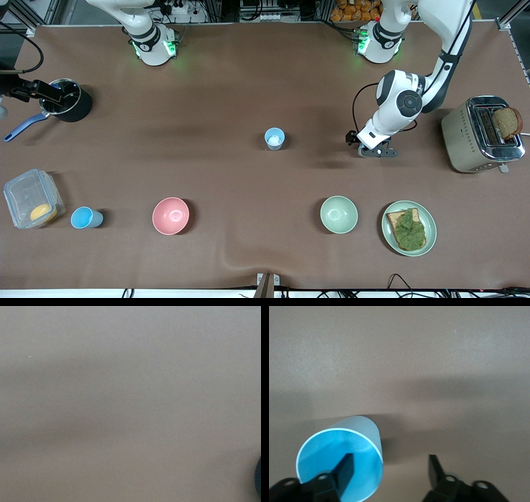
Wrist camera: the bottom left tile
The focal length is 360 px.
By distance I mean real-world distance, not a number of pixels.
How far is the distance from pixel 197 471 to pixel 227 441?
75 mm

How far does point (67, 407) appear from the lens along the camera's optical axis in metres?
0.60

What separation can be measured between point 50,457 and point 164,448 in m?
0.20

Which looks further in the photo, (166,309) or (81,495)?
(81,495)

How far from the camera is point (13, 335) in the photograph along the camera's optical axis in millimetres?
565

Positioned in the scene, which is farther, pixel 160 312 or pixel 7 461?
pixel 7 461

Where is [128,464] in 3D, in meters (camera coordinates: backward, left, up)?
(-0.632, 0.004, -0.105)

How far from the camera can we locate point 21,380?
1.920 ft

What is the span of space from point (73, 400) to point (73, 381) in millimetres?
32

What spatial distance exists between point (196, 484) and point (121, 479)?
13.3 centimetres

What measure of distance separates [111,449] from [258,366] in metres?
0.28

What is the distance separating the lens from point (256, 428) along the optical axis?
24.53 inches

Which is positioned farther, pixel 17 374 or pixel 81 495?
pixel 81 495

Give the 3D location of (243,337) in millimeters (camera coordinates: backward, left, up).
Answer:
(-579, -181, 107)

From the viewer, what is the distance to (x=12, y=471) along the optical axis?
2.059 feet

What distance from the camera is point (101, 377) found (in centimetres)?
58.8

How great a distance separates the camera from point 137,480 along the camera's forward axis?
64.1 cm

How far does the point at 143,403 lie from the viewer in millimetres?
603

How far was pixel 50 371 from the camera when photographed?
583 mm

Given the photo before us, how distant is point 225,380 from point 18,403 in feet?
1.13

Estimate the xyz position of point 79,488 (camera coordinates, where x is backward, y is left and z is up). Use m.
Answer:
(-0.641, 0.090, -0.150)
